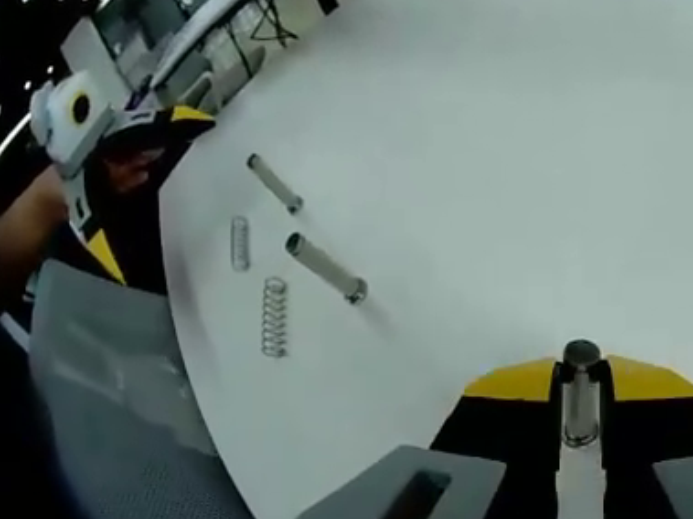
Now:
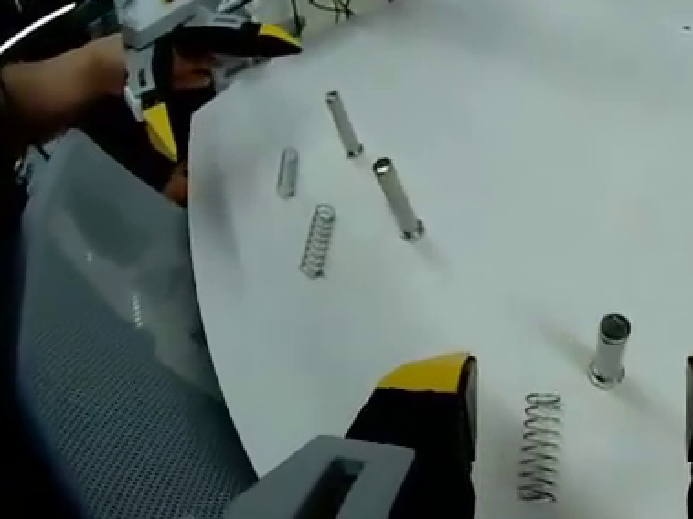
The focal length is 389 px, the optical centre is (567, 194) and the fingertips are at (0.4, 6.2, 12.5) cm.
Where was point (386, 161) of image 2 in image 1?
[298, 237]
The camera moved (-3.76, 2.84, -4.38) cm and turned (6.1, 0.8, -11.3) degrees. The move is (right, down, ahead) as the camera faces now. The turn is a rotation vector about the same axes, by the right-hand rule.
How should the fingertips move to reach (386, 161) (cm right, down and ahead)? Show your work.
In image 1: (298, 237)
Lens distortion: too large to triangulate
Depth: about 19.7 cm
Right of the camera: about -9.9 cm
Down from the camera: about -1.8 cm
From the fingertips = (right, down, depth) - fingertips = (-9.9, -1.8, 19.7) - (0.4, 6.2, 12.5) = (-10.3, -8.0, 7.2) cm
Between the fingers? no
